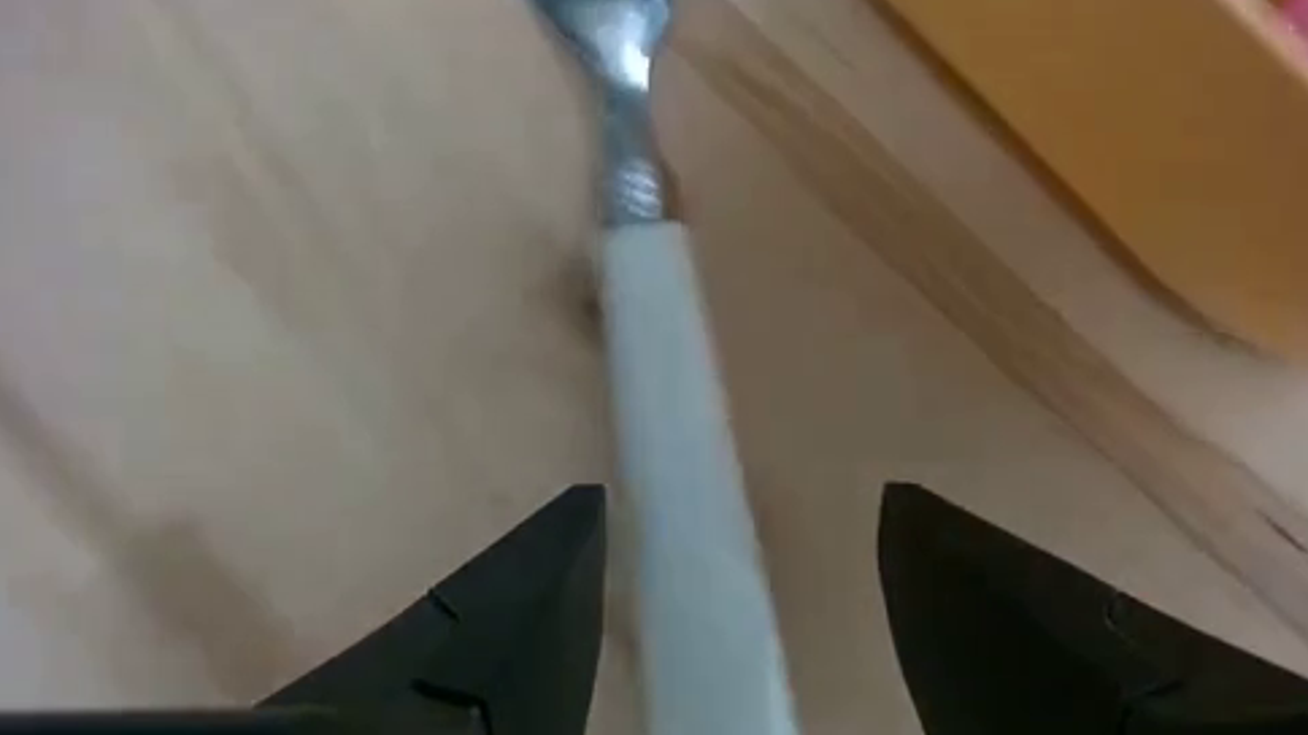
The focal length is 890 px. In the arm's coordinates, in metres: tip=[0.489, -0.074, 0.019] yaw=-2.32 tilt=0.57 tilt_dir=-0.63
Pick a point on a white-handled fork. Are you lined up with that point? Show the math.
White-handled fork: at (676, 536)
Where the gripper would land: (764, 535)
Gap right in the picture ≈ -0.011 m
Gap up in the picture ≈ 0.000 m
Picture right, in the arm's axes = (cos(yaw), sin(yaw)) = (cos(-2.32), sin(-2.32)) = (-0.681, -0.732)
Picture up, in the arm's axes = (-sin(yaw), cos(yaw)) = (0.732, -0.681)
Move = gap right * picture right + gap up * picture up = -0.011 * (-0.681, -0.732) + 0.000 * (0.732, -0.681) = (0.007, 0.008) m
Target = tip + move = (0.489, -0.074) + (0.007, 0.008) = (0.496, -0.066) m
Length of the move = sqrt(0.007^2 + 0.008^2) = 0.011 m
Lined up (within 0.02 m)? 0.011 < 0.02, so yes
